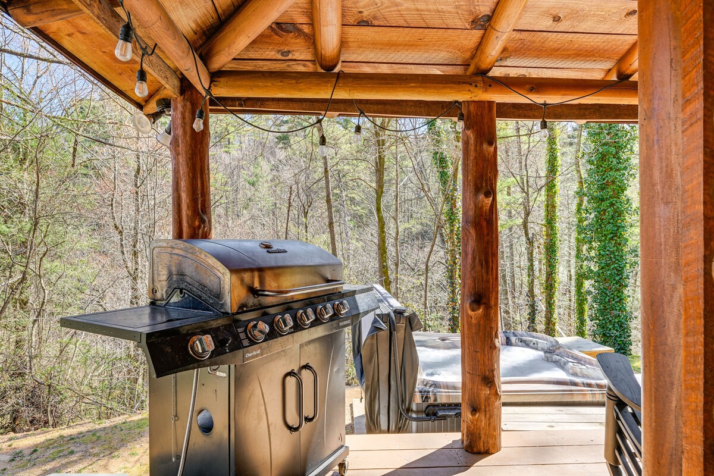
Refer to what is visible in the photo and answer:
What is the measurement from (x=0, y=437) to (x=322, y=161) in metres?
6.62

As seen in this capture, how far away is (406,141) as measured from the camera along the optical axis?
843cm

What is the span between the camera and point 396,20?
2.13 m

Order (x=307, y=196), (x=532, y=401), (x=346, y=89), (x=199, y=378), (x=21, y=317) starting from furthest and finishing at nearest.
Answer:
1. (x=307, y=196)
2. (x=21, y=317)
3. (x=532, y=401)
4. (x=346, y=89)
5. (x=199, y=378)

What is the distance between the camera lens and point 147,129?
201 centimetres

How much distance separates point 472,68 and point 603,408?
11.5ft

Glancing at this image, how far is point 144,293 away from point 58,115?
289 centimetres

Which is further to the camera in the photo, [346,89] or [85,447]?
[85,447]

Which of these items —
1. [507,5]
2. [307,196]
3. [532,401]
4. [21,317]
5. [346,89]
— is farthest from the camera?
[307,196]

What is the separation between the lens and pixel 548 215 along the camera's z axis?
8.30 meters

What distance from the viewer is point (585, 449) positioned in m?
2.59

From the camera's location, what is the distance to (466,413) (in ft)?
8.46

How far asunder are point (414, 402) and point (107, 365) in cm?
502

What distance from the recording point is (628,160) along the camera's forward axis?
7406 millimetres

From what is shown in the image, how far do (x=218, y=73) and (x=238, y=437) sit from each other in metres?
2.02

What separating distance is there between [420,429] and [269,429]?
2201 millimetres

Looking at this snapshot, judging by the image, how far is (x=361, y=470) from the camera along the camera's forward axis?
2342 mm

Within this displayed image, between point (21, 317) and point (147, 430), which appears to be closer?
point (147, 430)

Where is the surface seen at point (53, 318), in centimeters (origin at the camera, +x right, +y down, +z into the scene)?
(-434, 114, 562)

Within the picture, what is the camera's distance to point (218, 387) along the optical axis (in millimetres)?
1546

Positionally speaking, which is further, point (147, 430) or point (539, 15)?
point (147, 430)

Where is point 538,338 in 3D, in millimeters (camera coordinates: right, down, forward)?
(2549, 1411, 5535)

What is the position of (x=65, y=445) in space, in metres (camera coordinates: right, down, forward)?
(-3.01, 2.14, 4.07)
